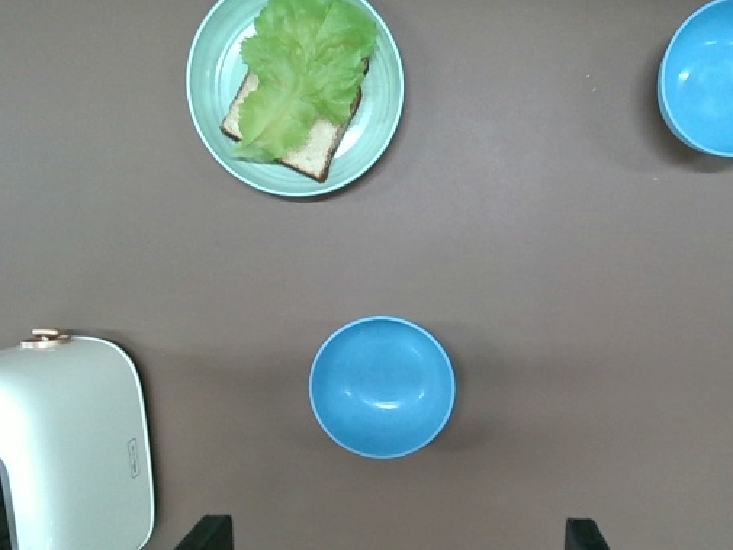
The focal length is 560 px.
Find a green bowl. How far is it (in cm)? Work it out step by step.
Location: (218, 68)
Edge pixels: (215, 5), (373, 163)
Size in the image = sqrt((373 - 215)**2 + (163 - 5)**2) = 223 px
Physical size ~ 20.0 cm
Distance = focal length * physical size / size in the image = 560 * 20.0 / 223 = 50.2 cm
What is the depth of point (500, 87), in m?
0.532
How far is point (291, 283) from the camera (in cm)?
55.7
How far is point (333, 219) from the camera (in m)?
0.549
